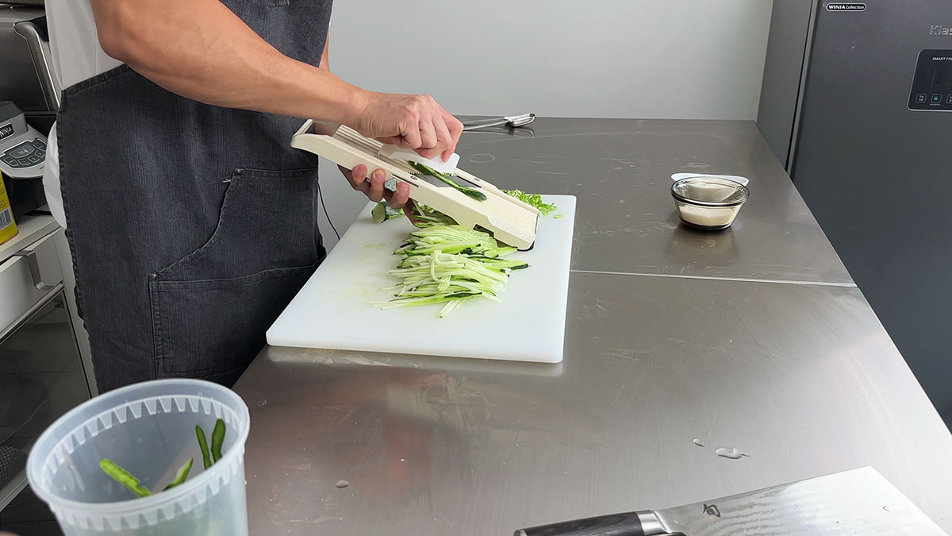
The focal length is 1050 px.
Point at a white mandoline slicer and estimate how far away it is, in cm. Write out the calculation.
Position in the image: (424, 187)
Edge pixels: (301, 128), (535, 231)
Apparent size = sqrt((535 - 301)^2 + (231 - 128)^2) = 256 px
Real size ≈ 25.9 cm
Depth = focal length * real size / apparent size = 1050 * 25.9 / 256 = 106.2 cm
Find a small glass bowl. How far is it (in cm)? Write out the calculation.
Position in the image: (708, 202)
Edge pixels: (674, 200), (746, 200)
Apparent size = 746 - 674 = 72 px
Real size ≈ 7.8 cm
Depth = focal length * real size / apparent size = 1050 * 7.8 / 72 = 113.8 cm
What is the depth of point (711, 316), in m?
0.965
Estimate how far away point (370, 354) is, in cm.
91.3
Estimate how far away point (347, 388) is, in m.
0.867
